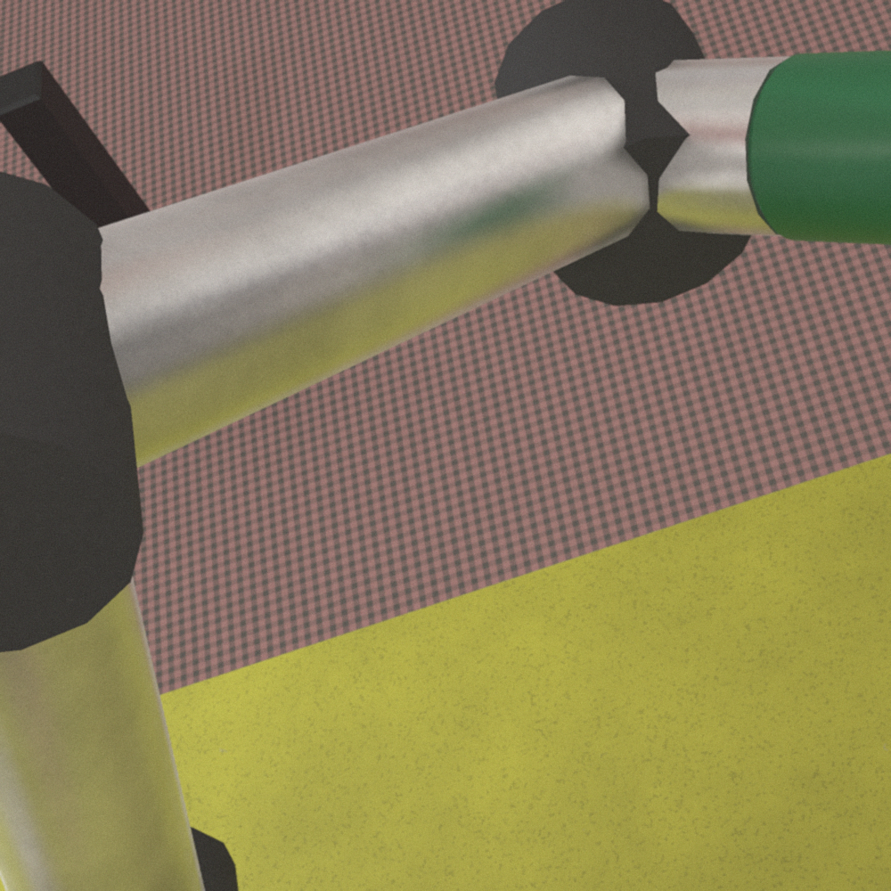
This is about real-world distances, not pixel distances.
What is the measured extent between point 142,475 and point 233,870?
1.409m

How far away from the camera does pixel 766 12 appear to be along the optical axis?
2121 mm

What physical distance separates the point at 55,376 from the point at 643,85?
0.967ft

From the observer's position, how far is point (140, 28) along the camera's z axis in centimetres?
256.8

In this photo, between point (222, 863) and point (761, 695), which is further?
point (761, 695)

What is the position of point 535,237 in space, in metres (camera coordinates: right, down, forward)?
(0.028, -0.064, 0.566)

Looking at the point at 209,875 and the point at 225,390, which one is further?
the point at 209,875

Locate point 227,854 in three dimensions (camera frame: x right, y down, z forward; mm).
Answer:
(-80, 149, 673)

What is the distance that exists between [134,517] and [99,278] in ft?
0.213

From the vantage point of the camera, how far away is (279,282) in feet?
1.544

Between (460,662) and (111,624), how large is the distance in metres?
0.373

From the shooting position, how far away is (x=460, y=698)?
0.815 metres

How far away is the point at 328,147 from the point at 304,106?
9.6 cm

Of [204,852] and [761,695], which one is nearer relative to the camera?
[204,852]

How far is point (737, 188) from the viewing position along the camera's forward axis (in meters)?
0.600

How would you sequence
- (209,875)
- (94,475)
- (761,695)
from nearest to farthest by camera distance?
(94,475)
(209,875)
(761,695)

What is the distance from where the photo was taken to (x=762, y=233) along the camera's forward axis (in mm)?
616

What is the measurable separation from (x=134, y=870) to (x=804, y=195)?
0.958 feet

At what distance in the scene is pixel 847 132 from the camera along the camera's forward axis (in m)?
0.567

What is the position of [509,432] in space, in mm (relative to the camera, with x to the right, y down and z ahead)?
(66, -13, 1897)

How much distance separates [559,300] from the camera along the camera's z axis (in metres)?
1.978

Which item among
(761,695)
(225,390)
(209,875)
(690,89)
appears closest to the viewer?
(225,390)

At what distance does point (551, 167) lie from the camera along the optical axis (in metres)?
0.572
